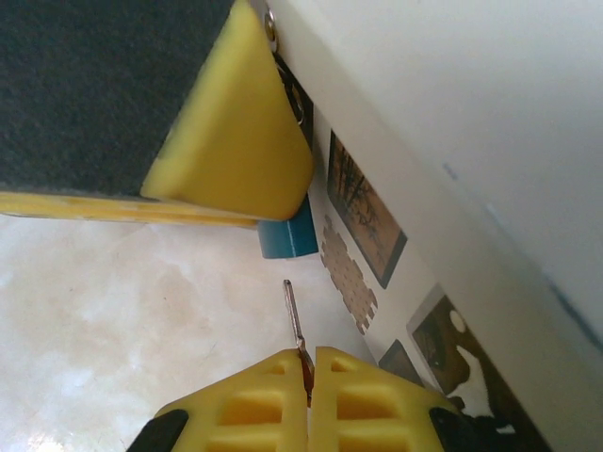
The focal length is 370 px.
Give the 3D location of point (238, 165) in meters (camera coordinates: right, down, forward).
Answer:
(-0.011, -0.011, 0.063)

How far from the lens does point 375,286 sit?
8.9 cm

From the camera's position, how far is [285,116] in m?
0.07

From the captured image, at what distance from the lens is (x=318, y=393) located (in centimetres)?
6.9

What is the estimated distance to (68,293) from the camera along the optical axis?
0.479 ft

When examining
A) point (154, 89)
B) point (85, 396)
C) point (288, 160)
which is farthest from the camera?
point (85, 396)

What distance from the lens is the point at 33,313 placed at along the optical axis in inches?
5.63

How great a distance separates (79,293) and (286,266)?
8.3 cm

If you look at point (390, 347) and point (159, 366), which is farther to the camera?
point (159, 366)

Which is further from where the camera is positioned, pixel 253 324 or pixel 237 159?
pixel 253 324

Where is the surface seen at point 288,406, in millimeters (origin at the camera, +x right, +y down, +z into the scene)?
(-2, 31, 66)

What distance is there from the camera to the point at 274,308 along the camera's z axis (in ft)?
0.46

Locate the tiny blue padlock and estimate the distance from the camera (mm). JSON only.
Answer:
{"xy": [286, 236], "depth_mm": 86}

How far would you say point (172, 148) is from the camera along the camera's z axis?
0.05m

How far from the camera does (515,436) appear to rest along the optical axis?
0.05 metres

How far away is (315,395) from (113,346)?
3.91 inches

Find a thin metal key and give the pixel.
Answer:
[294,313]

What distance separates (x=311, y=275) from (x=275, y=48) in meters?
0.09

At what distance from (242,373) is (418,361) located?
0.04 m
